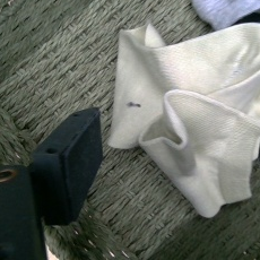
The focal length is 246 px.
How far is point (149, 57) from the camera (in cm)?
14.0
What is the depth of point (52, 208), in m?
0.07
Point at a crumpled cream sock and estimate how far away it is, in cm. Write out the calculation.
Position in the image: (208, 129)
Edges: (153, 159), (249, 23)
Span in the image = √((249 - 153)² + (159 - 23)²) = 166 px
Actual span ≈ 8.7 cm
Distance from the camera = focal length · actual span / span in the image = 246 · 8.7 / 166 = 12.9 cm
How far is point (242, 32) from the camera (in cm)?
11.9
